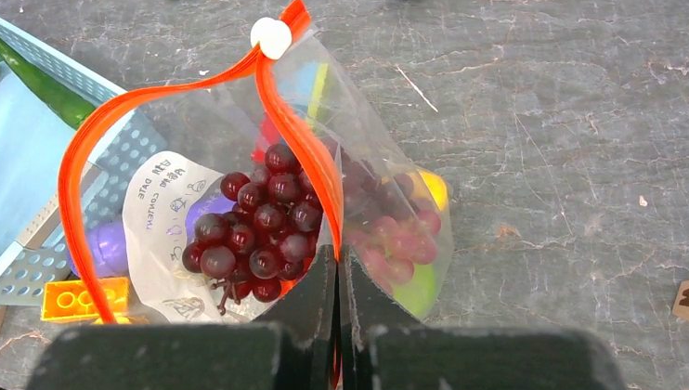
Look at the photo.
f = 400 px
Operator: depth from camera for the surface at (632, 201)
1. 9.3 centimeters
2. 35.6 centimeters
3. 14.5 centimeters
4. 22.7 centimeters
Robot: 2
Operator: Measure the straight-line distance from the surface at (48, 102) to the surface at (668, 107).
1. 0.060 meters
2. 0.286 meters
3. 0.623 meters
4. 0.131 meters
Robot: 3
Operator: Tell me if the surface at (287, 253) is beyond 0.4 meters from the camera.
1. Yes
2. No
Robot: 2
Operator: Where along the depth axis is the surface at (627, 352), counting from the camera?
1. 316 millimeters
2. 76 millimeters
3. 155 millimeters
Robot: 1
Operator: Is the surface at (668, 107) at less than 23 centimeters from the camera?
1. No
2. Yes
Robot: 1
